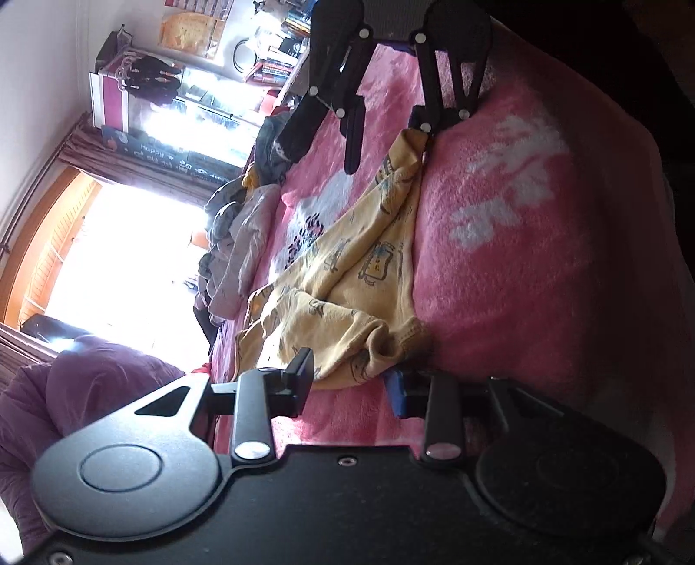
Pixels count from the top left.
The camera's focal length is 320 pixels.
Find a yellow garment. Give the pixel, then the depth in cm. x=348, y=278, 22.7 centimeters
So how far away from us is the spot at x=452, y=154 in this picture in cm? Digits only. 17.0
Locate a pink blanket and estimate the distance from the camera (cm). x=500, y=270, 11.7 centimeters
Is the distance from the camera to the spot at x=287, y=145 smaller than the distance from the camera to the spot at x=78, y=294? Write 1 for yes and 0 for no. 1
